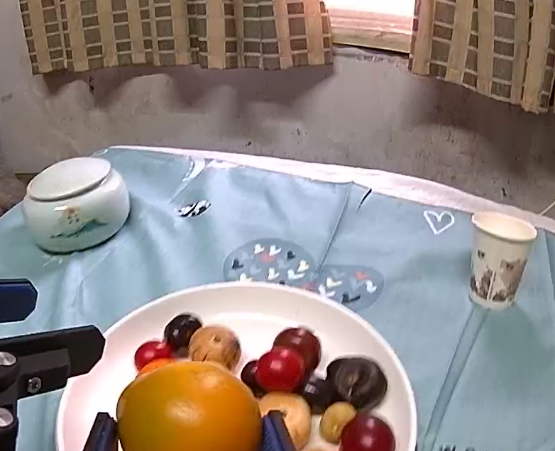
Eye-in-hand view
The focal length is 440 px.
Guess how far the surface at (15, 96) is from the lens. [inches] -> 52.0 in
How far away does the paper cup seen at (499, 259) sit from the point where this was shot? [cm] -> 38.9 cm
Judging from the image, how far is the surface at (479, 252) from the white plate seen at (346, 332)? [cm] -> 17.0 cm
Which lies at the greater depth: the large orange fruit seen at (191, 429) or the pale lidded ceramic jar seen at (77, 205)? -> The pale lidded ceramic jar
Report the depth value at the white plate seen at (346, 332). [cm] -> 35.2 cm
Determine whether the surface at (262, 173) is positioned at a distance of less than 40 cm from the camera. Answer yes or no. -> No
